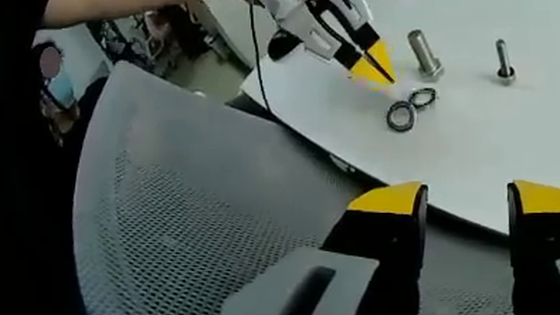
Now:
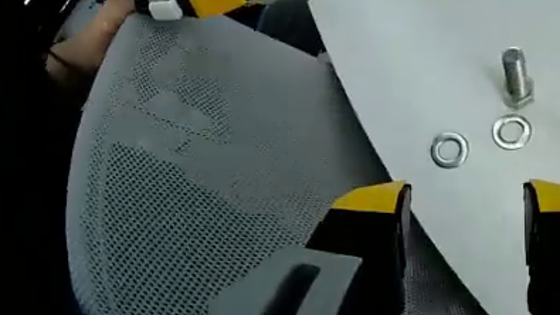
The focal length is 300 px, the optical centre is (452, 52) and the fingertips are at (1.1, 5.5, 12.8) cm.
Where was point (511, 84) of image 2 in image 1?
[421, 59]
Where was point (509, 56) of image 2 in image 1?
[411, 34]
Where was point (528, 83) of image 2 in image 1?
[435, 59]
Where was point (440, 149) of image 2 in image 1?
[395, 115]
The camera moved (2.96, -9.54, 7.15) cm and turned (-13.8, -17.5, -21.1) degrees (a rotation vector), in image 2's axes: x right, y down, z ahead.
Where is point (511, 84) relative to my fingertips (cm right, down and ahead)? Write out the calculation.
Match in image 1: (421, 59)
Lens distortion: small
With the camera's turn undone = (421, 59) rotated by (13.8, 17.5, 21.1) degrees = (526, -9)
Parallax in y = -9 - 84 = -93 px
Pixels from centre = -9 - 52 = -61 px
Depth = (focal length * move down - pixels from centre * move ahead) / parallax = (300 * (-9.54) - (-61) * 7.15) / (-93) = (-2862 - (-436.15)) / (-93) = -2425.85 / (-93) = 26.1 cm
Right of the camera = (x - centre x) * depth / focal length = (511 - 452) * 26.1 / 300 = 5.1 cm
Down from the camera = (y - centre y) * depth / focal length = (84 - 52) * 26.1 / 300 = 2.8 cm
From the fingertips = (right, down, depth) - fingertips = (5.1, 2.8, 26.1) - (1.1, 5.5, 12.8) = (4.0, -2.7, 13.3) cm
Is that point where the fingertips would close? no
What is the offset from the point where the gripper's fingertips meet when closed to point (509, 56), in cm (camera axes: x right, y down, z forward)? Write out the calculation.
Match in image 1: (411, 34)
Lens distortion: small
With the camera's turn undone = (411, 34) rotated by (13.8, 17.5, 21.1) degrees = (526, -38)
Parallax in y = -38 - 56 = -94 px
Pixels from centre = -38 - 52 = -90 px
Depth = (focal length * move down - pixels from centre * move ahead) / parallax = (300 * (-9.54) - (-90) * 7.15) / (-94) = (-2862 - (-643.5)) / (-94) = -2218.5 / (-94) = 23.6 cm
Right of the camera = (x - centre x) * depth / focal length = (509 - 452) * 23.6 / 300 = 4.5 cm
Down from the camera = (y - centre y) * depth / focal length = (56 - 52) * 23.6 / 300 = 0.3 cm
From the fingertips = (right, down, depth) - fingertips = (4.5, 0.3, 23.6) - (1.1, 5.5, 12.8) = (3.4, -5.2, 10.8) cm
Is that point where the fingertips would close? no
